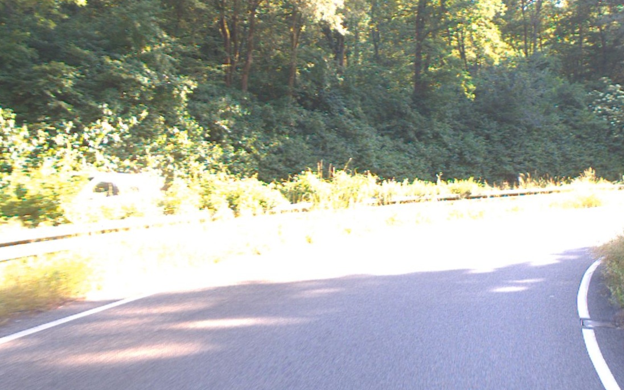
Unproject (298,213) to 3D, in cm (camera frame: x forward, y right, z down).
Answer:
(1854, -28, 36)

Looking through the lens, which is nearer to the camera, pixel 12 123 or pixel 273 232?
pixel 273 232

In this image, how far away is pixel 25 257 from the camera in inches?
430

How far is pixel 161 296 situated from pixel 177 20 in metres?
32.0

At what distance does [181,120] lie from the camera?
33.8 meters

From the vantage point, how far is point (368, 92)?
49.3m

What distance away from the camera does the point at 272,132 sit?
4152 cm

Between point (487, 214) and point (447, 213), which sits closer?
point (447, 213)

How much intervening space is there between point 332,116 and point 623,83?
3569 centimetres

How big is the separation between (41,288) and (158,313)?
132cm

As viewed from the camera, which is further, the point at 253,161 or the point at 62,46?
the point at 253,161

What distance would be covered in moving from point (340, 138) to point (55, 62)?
15.6 metres

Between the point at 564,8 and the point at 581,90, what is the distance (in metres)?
8.23

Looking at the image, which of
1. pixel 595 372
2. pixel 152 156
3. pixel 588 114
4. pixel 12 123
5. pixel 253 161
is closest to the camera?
pixel 595 372

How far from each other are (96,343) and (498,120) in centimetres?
4750

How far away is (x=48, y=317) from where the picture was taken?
9.19 metres

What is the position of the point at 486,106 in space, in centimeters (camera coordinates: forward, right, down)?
(5378, 1026, -498)

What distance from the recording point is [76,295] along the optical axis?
33.7ft

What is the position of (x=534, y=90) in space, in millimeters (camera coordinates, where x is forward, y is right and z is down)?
(53889, 13121, -5897)

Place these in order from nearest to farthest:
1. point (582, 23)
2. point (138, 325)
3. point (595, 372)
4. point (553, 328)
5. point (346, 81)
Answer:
point (595, 372) < point (138, 325) < point (553, 328) < point (346, 81) < point (582, 23)

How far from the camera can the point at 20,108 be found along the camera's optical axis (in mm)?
30775

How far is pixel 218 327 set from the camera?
9.07 meters

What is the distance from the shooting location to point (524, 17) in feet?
221
